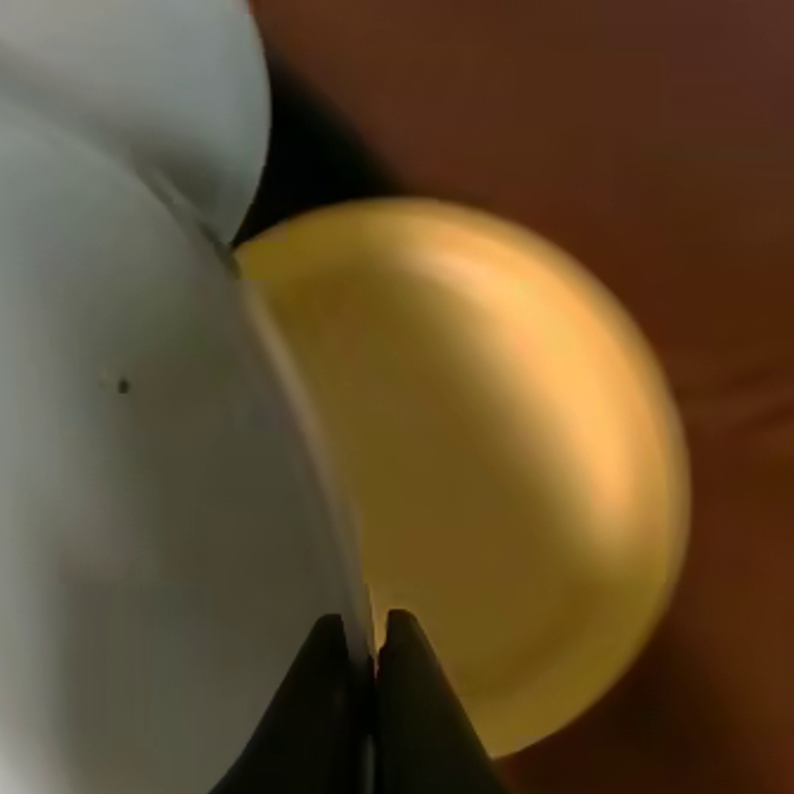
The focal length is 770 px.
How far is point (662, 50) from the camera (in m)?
0.425
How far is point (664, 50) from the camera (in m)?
0.426
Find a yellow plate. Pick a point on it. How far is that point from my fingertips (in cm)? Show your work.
Where the fingertips would meet: pixel (354, 682), depth ~ 9.5 cm
Yellow plate: pixel (470, 356), depth ~ 29.5 cm
Forward = object depth - fingertip depth = 29.5 - 9.5 = 20.0 cm
Right of the fingertips ~ 4.4 cm
Down from the fingertips ~ -5.1 cm
Straight-line distance = sqrt(forward**2 + right**2 + down**2) = sqrt(20.0**2 + 4.4**2 + (-5.1)**2) = 21.1 cm
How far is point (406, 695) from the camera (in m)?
0.071
